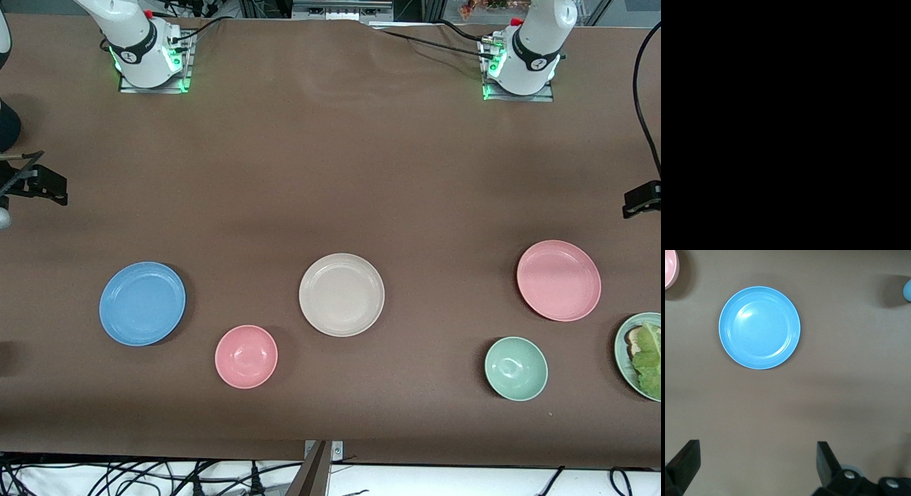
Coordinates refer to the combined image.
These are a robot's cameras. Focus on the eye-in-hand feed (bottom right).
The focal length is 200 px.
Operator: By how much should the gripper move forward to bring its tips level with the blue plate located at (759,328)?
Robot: 35.3 cm
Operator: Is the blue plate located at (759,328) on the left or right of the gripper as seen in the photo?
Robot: left
